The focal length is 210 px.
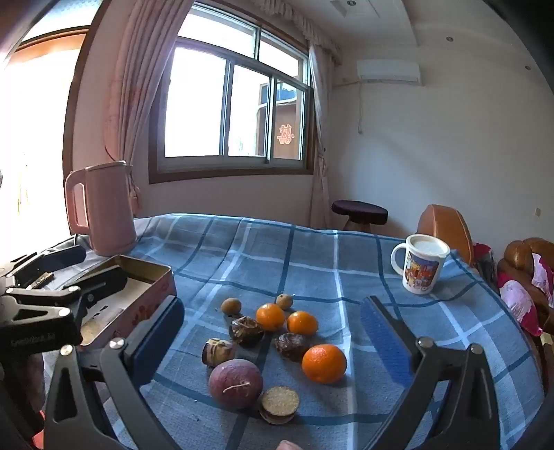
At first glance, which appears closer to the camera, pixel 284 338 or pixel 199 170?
pixel 284 338

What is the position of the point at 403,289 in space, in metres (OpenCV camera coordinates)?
(0.268, 0.106, 0.356)

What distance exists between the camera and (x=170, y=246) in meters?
0.475

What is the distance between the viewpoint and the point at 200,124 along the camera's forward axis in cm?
134.5

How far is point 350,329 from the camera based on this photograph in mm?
257

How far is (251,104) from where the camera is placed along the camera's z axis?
64.44 inches

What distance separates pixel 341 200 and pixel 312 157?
2.059 feet

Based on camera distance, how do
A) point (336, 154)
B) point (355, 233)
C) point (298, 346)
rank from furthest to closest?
1. point (336, 154)
2. point (355, 233)
3. point (298, 346)

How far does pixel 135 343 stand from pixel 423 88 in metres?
2.848

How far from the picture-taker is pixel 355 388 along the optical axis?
16.8 cm

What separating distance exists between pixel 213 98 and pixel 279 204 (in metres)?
1.209

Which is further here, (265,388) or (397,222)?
(397,222)

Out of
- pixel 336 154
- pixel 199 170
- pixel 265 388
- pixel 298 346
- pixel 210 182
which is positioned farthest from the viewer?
pixel 336 154

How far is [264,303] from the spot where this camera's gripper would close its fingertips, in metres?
0.204

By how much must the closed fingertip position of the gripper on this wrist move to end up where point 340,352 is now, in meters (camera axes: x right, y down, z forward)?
(0.069, 0.079, 0.052)

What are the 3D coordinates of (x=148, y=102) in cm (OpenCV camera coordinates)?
(-65.7, -72.1, 82.9)

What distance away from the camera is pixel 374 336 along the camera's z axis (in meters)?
0.089

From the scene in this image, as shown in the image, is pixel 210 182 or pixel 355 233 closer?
pixel 355 233

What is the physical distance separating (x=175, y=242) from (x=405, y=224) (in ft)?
7.999

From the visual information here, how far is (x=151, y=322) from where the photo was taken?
0.263ft

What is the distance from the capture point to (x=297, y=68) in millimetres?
1974

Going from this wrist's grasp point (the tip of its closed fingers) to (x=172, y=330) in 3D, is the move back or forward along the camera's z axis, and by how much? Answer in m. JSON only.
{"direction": "back", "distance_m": 0.037}

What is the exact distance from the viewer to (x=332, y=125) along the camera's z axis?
7.860ft

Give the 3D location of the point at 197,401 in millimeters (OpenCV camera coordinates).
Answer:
(-72, 162, 153)

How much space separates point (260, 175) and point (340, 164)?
123.5cm

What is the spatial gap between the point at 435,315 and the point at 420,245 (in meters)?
0.142

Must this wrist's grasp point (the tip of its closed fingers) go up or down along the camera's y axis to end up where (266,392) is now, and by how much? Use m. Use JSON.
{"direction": "down", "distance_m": 0.100}
